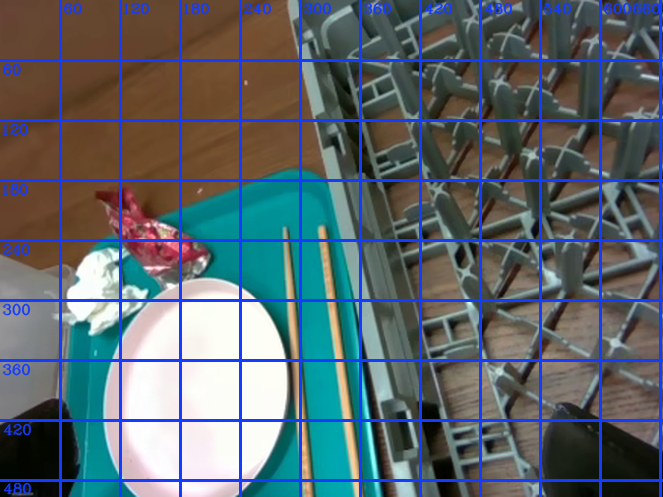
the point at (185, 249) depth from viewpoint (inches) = 17.6
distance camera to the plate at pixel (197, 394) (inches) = 16.3
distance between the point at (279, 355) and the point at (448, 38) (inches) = 11.5
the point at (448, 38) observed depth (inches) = 16.1
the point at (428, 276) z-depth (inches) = 14.6
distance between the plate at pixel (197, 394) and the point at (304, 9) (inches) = 12.9
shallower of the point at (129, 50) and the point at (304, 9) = point at (304, 9)
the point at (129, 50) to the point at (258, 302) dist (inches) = 15.5
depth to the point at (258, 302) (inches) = 15.4
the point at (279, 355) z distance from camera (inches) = 15.0
